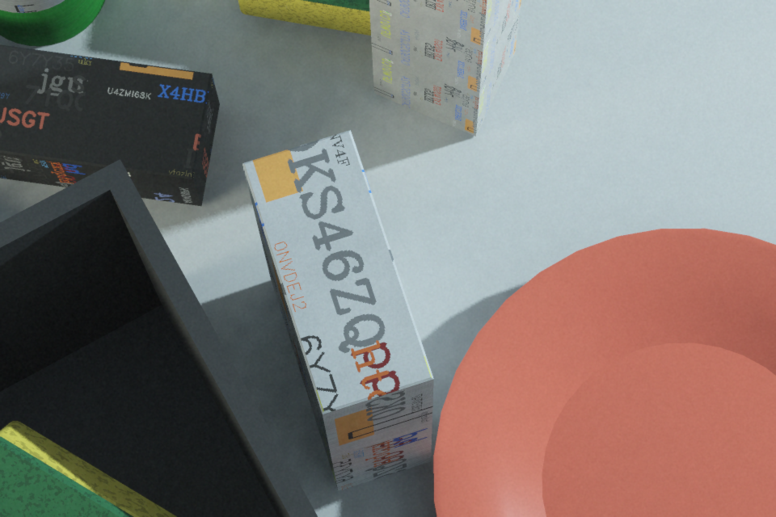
Relative to the camera, the box located at 343,308 sits at a depth of seventy-eight centimetres.
Between the point at 141,463 and the point at 370,304, the greater distance from the camera belongs to the point at 141,463.
A string stretched from the point at 370,304 to the box located at 343,308 would measure one centimetre.
In this image, the point at 159,502 is behind the point at 135,226 by roughly fourteen centimetres.
The camera sees the point at 300,480 at a depth of ninety-three centimetres.
Measured point to point, the point at 135,226 and the point at 141,463 are eighteen centimetres apart.
From where the picture was taken, the point at 390,435 is about eighty-five centimetres away.
As the crow flies, the point at 300,480 to the point at 390,435 is nine centimetres.
